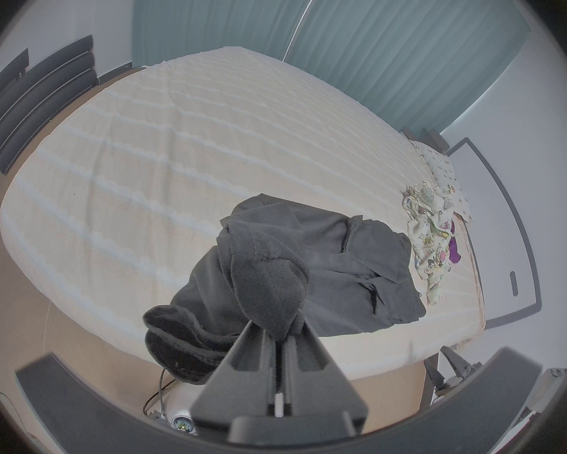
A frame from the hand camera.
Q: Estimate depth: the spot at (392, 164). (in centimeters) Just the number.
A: 59.1
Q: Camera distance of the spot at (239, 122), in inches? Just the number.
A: 12.5
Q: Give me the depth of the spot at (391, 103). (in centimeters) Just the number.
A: 111.3
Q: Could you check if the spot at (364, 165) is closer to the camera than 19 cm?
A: No
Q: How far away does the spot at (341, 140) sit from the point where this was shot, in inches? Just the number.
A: 18.7
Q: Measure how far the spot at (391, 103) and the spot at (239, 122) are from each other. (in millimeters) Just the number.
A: 1629
